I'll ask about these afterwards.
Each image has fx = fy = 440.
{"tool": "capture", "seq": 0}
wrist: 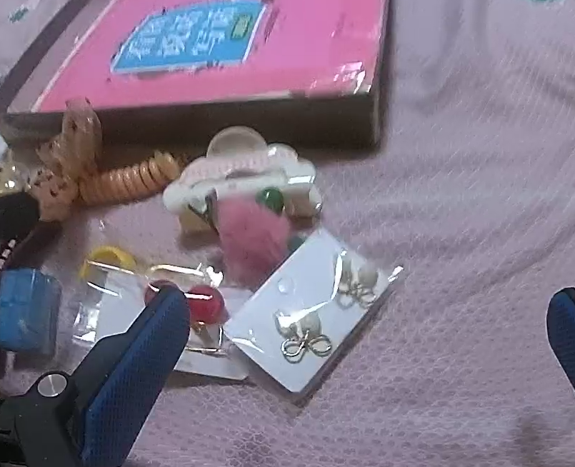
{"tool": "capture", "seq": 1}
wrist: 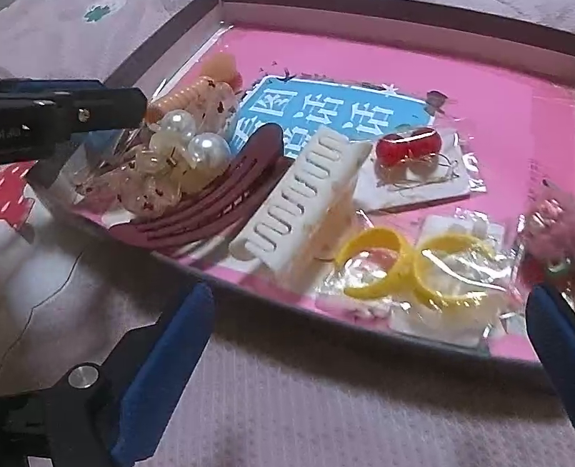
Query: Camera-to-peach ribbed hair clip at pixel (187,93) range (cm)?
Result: 23
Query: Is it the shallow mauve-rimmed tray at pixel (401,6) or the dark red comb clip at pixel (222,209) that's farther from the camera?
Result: shallow mauve-rimmed tray
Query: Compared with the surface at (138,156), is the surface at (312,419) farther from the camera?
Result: No.
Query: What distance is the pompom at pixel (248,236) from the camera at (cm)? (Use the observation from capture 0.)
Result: 19
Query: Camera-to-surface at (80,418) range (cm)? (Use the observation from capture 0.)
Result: 7
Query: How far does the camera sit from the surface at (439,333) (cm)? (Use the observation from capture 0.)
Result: 17
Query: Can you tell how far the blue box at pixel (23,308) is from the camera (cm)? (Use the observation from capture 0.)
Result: 20
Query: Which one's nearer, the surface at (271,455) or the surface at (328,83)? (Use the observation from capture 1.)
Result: surface at (271,455)
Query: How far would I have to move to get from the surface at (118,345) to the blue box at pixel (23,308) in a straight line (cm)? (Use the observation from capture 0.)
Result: 15
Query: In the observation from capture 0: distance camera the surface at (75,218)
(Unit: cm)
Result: 25
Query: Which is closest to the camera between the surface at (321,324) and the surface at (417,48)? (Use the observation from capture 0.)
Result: surface at (321,324)
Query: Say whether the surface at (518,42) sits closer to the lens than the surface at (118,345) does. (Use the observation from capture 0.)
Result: No.
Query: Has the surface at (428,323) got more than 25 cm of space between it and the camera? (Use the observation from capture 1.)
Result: No.
